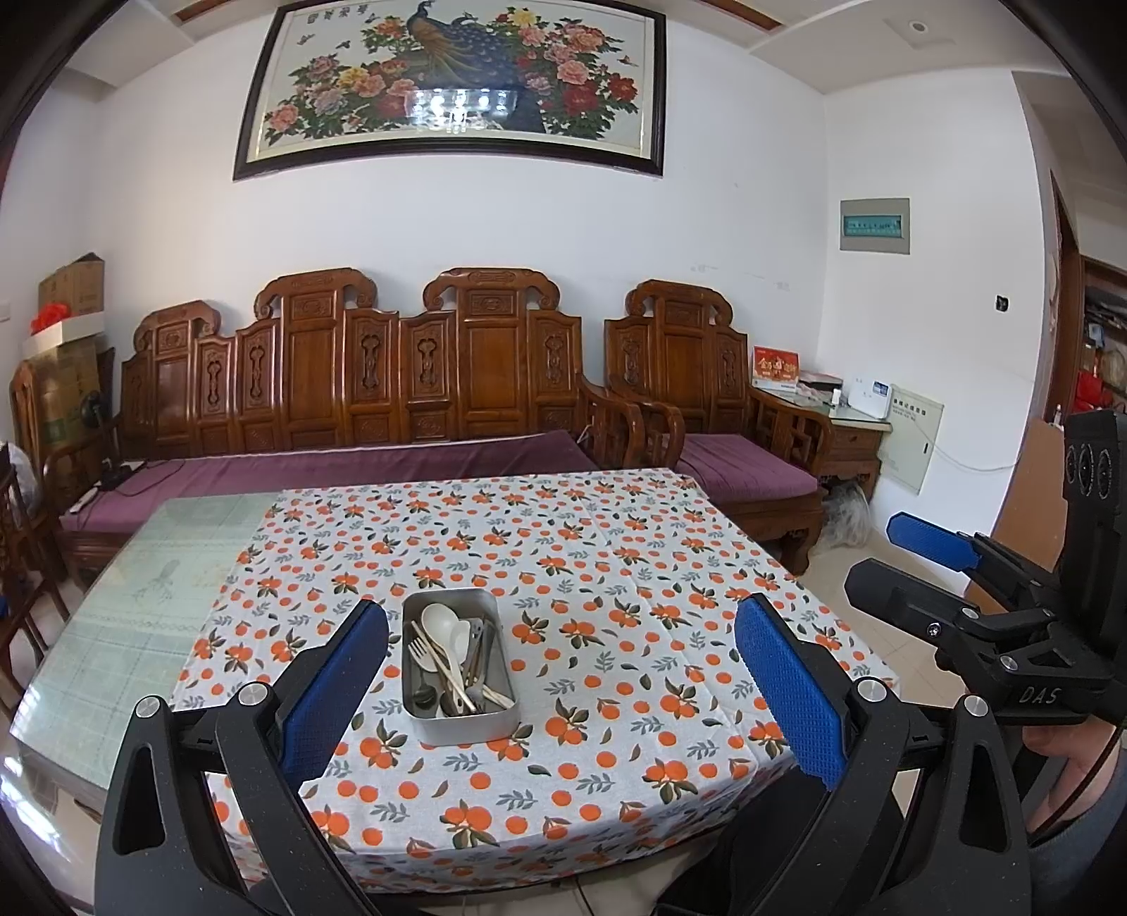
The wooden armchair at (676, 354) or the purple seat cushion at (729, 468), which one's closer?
The purple seat cushion is the nearer one.
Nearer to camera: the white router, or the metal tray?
The metal tray, by the look of it.
